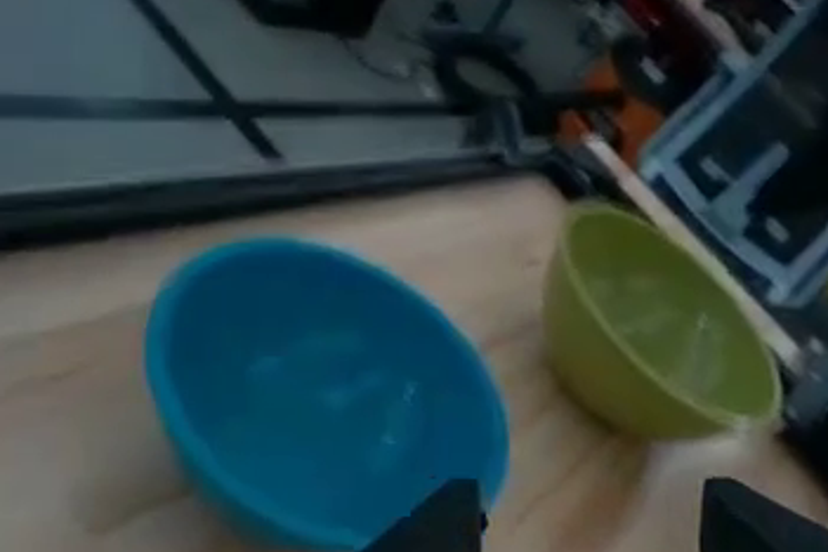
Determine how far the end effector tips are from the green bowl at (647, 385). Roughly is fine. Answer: That's about 339 millimeters.
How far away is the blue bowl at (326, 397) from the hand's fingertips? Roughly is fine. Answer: The fingertips are 269 millimeters from the blue bowl at (326, 397).
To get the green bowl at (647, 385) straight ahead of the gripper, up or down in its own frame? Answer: For pointing at the green bowl at (647, 385), the required vertical shift in the tool frame is down.
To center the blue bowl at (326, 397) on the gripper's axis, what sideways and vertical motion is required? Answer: Aligning the claw with the blue bowl at (326, 397) in gripper coordinates takes 106 millimeters left and 73 millimeters down.
